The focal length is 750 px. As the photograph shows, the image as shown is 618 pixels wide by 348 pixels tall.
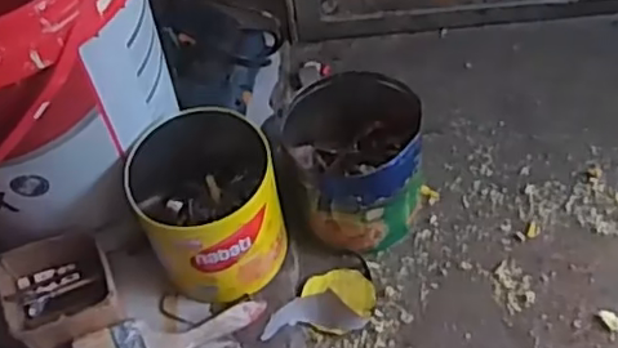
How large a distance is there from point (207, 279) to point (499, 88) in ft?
1.529

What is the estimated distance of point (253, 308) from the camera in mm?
803

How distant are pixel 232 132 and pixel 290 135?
0.221ft

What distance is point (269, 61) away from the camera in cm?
99.6

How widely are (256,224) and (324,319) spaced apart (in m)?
0.142

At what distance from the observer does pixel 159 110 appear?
805 mm

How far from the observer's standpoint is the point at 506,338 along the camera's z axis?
786mm

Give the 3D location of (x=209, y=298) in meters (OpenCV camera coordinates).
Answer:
(-0.108, 0.135, 0.818)

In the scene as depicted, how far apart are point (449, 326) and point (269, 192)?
9.59 inches

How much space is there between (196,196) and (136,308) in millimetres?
142

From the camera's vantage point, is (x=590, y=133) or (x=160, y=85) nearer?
(x=160, y=85)

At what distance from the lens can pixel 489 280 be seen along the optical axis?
828 mm

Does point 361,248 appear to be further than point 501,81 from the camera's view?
No

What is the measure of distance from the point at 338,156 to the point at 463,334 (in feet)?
0.766

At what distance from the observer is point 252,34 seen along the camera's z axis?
97.5 centimetres

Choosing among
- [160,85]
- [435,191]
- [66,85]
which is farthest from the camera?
[435,191]

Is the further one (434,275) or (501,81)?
(501,81)

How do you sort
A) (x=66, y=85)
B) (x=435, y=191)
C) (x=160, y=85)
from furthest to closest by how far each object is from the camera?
(x=435, y=191) > (x=160, y=85) > (x=66, y=85)

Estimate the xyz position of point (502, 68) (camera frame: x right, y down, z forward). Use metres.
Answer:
(0.261, -0.142, 1.022)

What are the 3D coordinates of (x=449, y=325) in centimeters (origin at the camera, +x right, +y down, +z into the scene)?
(14.9, 16.1, 80.4)

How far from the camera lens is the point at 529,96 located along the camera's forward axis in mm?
986

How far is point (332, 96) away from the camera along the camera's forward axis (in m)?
0.866

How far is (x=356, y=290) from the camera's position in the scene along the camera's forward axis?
82.9 centimetres
